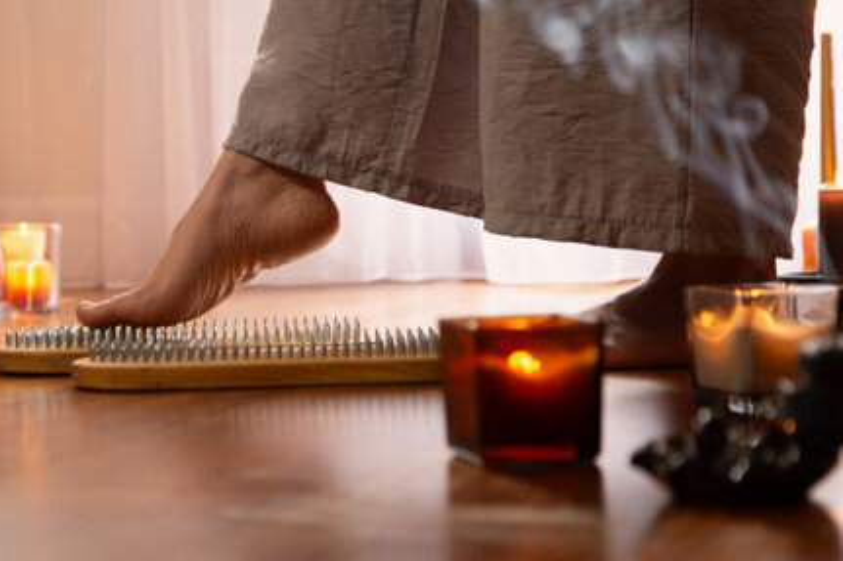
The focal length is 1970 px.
Depth of the tea light candle located at <523, 389> from the viewer? No need to be exact.
=> around 0.95 metres
In three-dimensional space, how far apart are the tea light candle located at <523, 389> and the surface at <683, 131>? No need to be exact.
=> around 0.37 metres
how far away is the surface at <374, 368> from the camera in this shot
No need to be exact.
=> around 1.23 metres
From the camera's point of view, is the surface at <701, 335> more than 3 metres away?
=> nope
